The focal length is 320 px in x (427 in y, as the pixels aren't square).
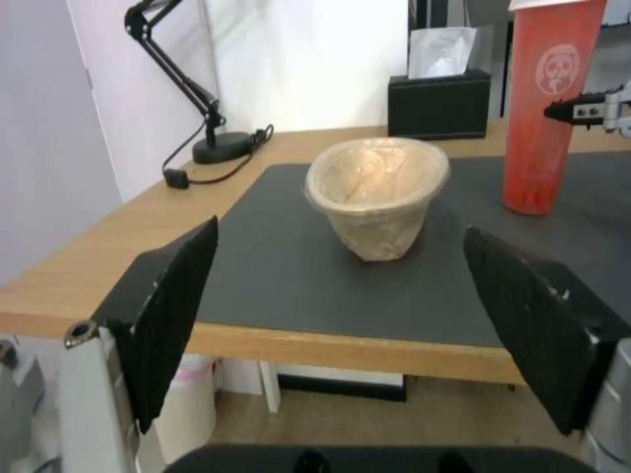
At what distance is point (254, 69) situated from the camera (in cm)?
86.9

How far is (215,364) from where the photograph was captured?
1287mm

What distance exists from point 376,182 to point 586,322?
34.5 cm

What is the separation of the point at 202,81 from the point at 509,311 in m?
0.931

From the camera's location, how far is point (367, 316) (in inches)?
11.42

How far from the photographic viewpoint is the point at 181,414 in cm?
104.8

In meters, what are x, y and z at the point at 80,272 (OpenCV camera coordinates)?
(-0.302, 0.032, 0.404)

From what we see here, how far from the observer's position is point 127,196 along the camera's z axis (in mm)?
1059

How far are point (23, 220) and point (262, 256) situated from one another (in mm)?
769

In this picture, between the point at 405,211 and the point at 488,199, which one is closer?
the point at 405,211

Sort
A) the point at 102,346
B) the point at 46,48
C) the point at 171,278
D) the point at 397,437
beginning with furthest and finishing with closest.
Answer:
the point at 397,437, the point at 46,48, the point at 171,278, the point at 102,346

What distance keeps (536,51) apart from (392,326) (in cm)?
26.8

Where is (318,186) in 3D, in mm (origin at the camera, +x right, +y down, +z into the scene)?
(3, -42, 342)

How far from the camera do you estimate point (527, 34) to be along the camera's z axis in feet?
1.092

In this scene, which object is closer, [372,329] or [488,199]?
[372,329]

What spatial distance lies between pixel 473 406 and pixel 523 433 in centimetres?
15.6

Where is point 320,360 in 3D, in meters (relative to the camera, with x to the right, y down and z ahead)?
(0.004, 0.082, 0.287)

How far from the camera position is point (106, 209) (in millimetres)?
1001

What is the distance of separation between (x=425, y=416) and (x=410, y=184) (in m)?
0.951

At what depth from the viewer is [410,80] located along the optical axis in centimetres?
66.1

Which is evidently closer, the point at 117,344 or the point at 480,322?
the point at 117,344

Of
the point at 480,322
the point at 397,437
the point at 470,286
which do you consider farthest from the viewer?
the point at 397,437

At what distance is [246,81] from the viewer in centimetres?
88.2
